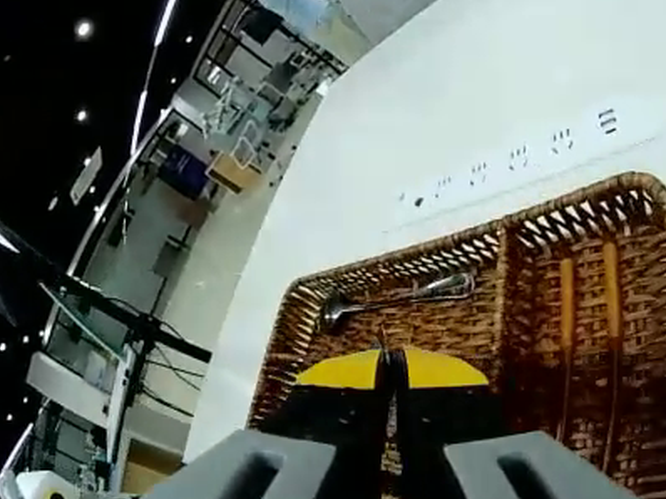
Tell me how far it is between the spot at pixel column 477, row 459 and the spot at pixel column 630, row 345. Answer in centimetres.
About 13.9cm.
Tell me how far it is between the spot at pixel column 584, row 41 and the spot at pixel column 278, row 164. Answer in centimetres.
About 415.0cm.
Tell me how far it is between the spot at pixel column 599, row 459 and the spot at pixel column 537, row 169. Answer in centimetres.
About 21.1cm.
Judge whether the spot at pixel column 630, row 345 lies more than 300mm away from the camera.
Nope
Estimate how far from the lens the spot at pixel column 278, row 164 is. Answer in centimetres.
419.1cm.
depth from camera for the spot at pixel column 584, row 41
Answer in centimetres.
The camera is 22.7cm from the spot at pixel column 584, row 41.
